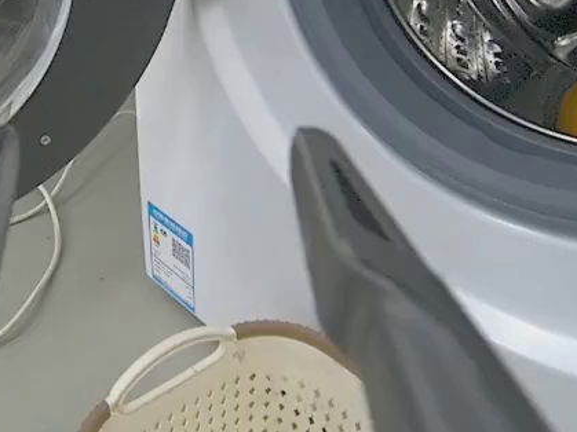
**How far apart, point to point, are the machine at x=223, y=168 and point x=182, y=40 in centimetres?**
11.3 cm.

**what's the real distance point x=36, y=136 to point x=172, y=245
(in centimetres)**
25.8 cm.

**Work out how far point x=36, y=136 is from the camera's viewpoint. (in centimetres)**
45.2 cm.

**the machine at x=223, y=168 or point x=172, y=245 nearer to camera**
The machine at x=223, y=168.

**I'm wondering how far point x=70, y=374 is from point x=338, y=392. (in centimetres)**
28.2 cm.

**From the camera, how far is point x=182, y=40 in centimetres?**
52.9 cm.

